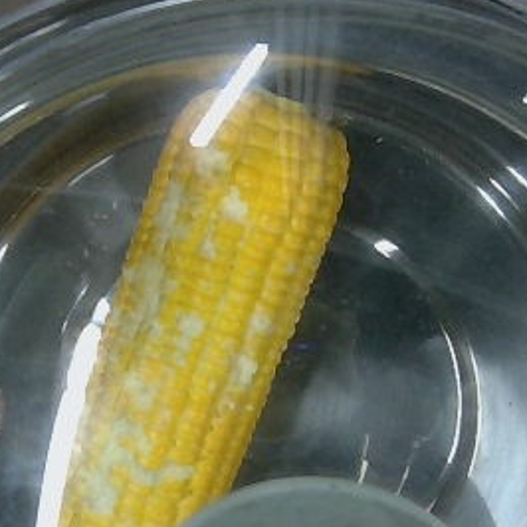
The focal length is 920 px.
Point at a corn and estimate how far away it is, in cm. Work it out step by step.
Location: (242, 207)
Edge pixels: (96, 360), (257, 414)
Apparent span = sqrt((257 - 96)^2 + (414 - 360)^2) = 170 px
True span ≈ 4.5 cm
Depth = focal length * true span / apparent span = 920 * 4.5 / 170 = 24.4 cm
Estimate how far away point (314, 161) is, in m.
0.23
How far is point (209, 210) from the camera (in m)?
0.23
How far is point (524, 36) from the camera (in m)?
0.18
